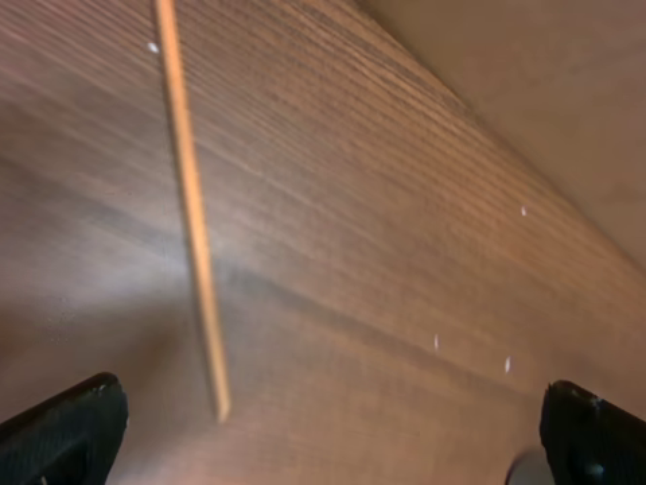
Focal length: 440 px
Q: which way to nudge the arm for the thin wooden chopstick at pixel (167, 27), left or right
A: Left.
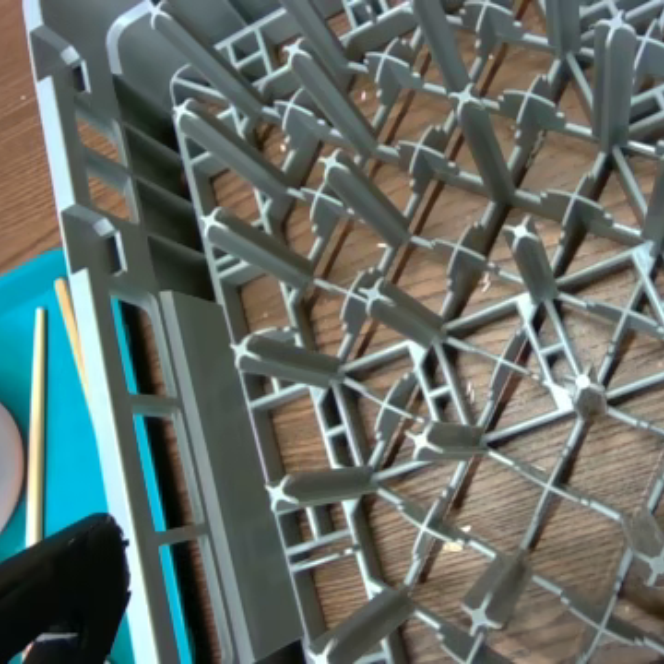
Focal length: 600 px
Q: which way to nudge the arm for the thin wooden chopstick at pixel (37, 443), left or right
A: Left.
